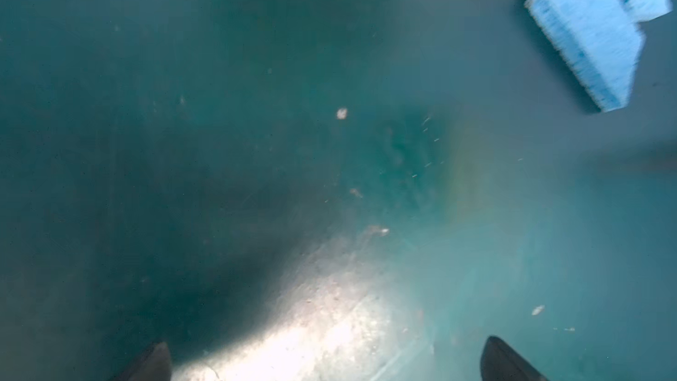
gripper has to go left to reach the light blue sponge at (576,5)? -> no
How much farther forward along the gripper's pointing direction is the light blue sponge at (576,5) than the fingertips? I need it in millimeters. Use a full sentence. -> For the fingertips to be even with the light blue sponge at (576,5), the arm must advance 197 mm.
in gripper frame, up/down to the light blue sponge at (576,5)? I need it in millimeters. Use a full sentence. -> In the gripper's frame, the light blue sponge at (576,5) sits relative to its pointing line, up or down, at 88 mm up.
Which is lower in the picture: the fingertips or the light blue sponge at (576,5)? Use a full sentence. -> In the picture, the fingertips appear lower than the light blue sponge at (576,5).
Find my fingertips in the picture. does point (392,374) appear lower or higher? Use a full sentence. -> Point (392,374) is lower in the picture.
